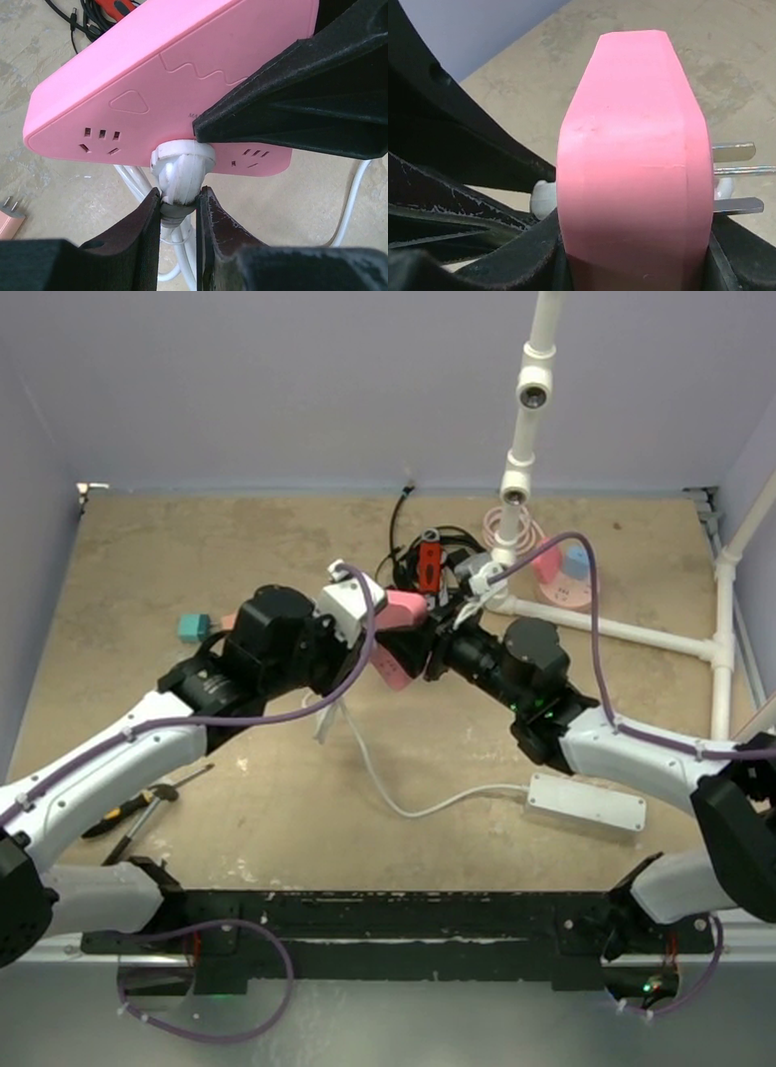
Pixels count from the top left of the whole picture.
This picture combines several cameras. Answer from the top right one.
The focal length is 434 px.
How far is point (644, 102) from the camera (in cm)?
9.2
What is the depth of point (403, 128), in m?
0.157
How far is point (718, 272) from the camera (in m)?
0.079
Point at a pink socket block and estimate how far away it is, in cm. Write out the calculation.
Position in the image: (632, 155)
Endpoints: (556, 187), (713, 187)
Apparent size = 713 - 556 = 157 px
Actual size: about 2.9 cm
Distance = focal length * actual size / apparent size = 434 * 2.9 / 157 = 8.0 cm
